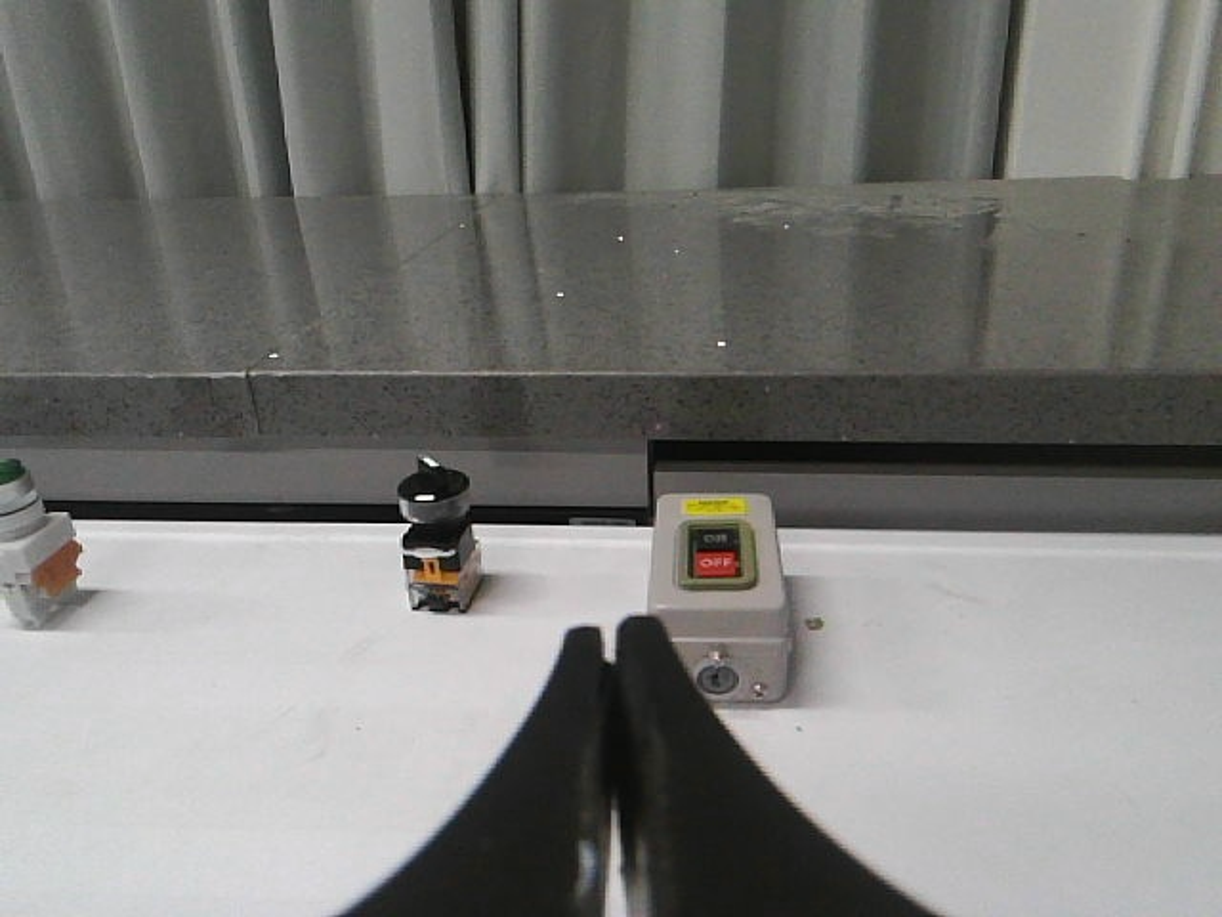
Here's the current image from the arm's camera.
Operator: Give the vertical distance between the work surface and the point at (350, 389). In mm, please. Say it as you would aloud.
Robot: Eighty-five millimetres.
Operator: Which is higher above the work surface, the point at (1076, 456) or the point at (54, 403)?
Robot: The point at (54, 403).
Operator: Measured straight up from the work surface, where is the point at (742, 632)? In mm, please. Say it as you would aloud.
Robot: Thirty-eight millimetres.
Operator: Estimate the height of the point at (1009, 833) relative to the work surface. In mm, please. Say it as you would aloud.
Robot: Zero millimetres.
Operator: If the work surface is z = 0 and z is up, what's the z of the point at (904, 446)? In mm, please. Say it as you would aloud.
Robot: Forty-eight millimetres.
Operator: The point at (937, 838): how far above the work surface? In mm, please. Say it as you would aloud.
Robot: Zero millimetres.
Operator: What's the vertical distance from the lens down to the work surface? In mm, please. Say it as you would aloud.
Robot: Two hundred sixty-six millimetres.
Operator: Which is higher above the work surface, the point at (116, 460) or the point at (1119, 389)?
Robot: The point at (1119, 389).
